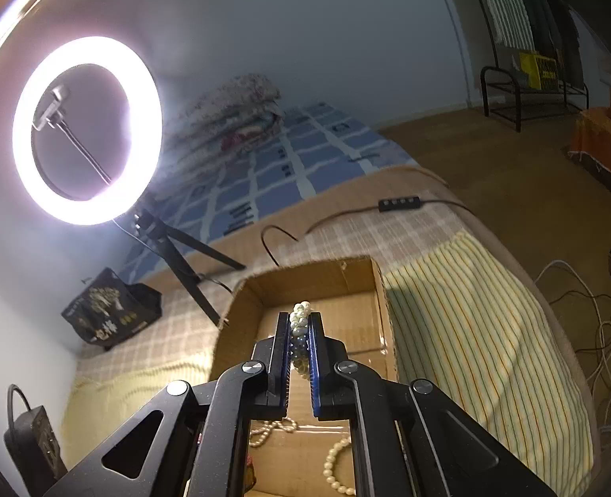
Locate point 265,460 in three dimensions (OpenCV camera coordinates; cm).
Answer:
(-3.9, 21.3, 17.5)

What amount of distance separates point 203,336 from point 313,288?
0.19 metres

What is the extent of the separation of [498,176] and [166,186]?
1467 millimetres

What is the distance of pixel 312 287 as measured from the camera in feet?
0.95

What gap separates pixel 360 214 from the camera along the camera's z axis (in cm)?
39.2

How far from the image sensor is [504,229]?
1.999 feet

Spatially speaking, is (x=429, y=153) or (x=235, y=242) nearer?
(x=235, y=242)

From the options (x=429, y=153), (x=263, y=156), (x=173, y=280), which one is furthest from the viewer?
(x=429, y=153)

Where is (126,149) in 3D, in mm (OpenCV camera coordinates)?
(-205, -117, 208)

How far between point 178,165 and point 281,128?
495 millimetres

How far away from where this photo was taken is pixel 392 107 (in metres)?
1.35

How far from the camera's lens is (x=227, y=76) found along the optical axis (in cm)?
107.1

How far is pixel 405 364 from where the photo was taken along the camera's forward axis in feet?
0.68

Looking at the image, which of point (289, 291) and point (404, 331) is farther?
point (289, 291)

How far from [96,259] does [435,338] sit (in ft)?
3.15

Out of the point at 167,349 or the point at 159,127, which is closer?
the point at 159,127

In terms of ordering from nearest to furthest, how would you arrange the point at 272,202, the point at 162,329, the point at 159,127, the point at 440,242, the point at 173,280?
1. the point at 159,127
2. the point at 440,242
3. the point at 162,329
4. the point at 173,280
5. the point at 272,202

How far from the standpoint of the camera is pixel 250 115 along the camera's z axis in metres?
0.85

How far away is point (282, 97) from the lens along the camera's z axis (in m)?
1.23

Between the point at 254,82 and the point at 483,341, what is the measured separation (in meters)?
1.03

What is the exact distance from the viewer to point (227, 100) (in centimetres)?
78.1

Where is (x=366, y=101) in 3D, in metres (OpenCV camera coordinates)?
(0.388, -0.930, 1.310)

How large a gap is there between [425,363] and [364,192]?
1.040 feet
